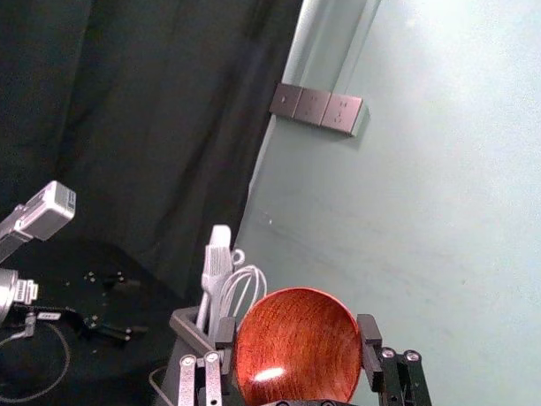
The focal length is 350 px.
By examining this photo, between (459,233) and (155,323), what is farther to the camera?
(459,233)

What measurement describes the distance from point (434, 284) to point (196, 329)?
58.6cm

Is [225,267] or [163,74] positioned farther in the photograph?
[163,74]

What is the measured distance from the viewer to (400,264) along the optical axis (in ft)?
2.605

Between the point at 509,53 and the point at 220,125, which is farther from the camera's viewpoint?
the point at 220,125

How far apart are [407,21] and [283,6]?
0.327 m

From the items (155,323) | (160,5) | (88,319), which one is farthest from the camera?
(160,5)

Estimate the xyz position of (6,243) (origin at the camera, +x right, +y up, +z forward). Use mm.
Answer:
(-245, -38, 322)

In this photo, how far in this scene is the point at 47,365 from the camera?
44.8cm

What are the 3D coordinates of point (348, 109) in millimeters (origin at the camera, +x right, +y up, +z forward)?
(191, 229, 845)

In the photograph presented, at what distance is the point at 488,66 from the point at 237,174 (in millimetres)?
650

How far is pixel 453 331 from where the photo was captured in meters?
0.724

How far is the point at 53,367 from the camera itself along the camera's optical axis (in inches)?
17.64

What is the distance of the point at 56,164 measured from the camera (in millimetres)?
747

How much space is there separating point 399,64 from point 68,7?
0.714m

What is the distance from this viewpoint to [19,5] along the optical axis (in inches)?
23.91

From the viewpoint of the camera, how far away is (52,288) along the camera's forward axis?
1.324 ft

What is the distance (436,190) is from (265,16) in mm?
619

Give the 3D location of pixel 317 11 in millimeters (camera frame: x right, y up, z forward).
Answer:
(133, 539, 966)

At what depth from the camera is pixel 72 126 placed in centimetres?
73.9

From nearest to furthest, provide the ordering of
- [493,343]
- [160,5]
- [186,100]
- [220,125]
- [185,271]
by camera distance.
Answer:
[493,343] < [160,5] < [186,100] < [220,125] < [185,271]

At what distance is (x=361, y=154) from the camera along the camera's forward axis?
2.826 feet

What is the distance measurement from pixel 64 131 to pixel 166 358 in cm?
51.7
